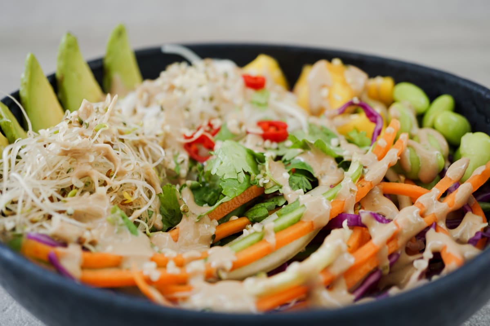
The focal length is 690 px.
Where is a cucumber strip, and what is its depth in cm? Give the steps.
Position in the image: (294, 213)
Edge pixels: (233, 250), (361, 169)
Size in pixels = √((361 - 233)² + (250 - 169)²) = 151 px
True size ≈ 5.0 cm
Depth = focal length × true size / size in pixels = 690 × 5.0 / 151 = 22.8 cm
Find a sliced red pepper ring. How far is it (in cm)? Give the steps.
Position in the image: (201, 142)
Edge pixels: (192, 158), (212, 124)
Size in pixels = √((212 - 192)² + (158 - 124)²) = 39 px
True size ≈ 1.6 cm
Depth = focal length × true size / size in pixels = 690 × 1.6 / 39 = 28.3 cm
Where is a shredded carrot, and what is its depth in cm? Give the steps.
Position in the image: (125, 278)
Edge pixels: (80, 278), (186, 278)
Size in pixels = 186 - 80 = 106 px
True size ≈ 3.2 cm
Depth = focal length × true size / size in pixels = 690 × 3.2 / 106 = 20.8 cm
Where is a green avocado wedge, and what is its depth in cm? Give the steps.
Position in the image: (74, 75)
Edge pixels: (64, 34), (79, 107)
Size in pixels = √((79 - 64)² + (107 - 34)²) = 75 px
True size ≈ 3.2 cm
Depth = focal length × true size / size in pixels = 690 × 3.2 / 75 = 29.4 cm
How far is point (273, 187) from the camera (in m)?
0.247
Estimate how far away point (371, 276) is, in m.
0.217
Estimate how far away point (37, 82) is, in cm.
27.4
